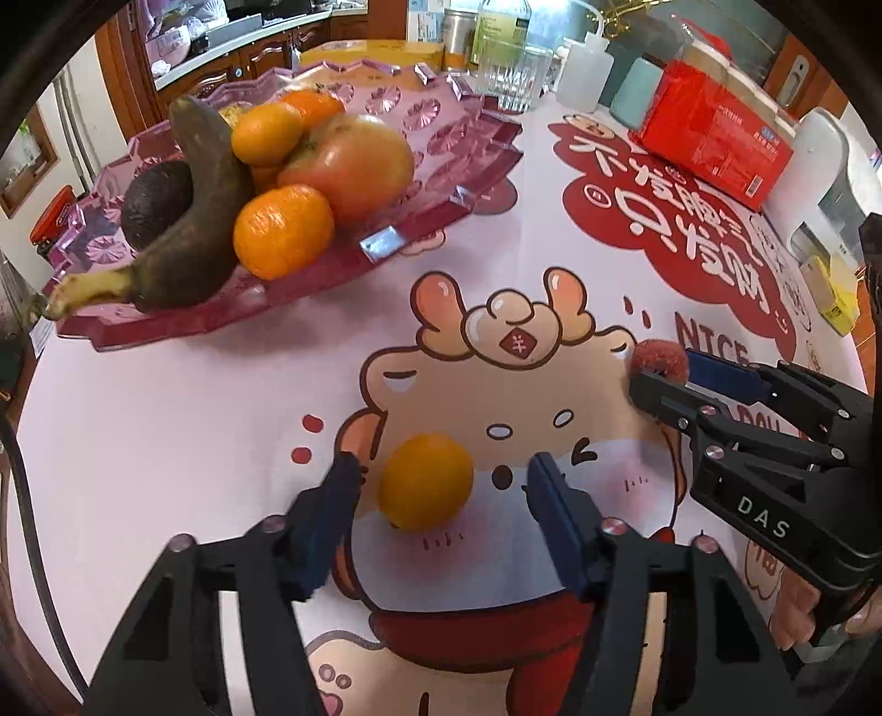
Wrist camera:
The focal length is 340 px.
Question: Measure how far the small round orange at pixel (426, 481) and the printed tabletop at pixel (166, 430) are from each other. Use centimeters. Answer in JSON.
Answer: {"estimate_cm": 13.0}

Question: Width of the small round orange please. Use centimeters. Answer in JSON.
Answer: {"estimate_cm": 3.1}

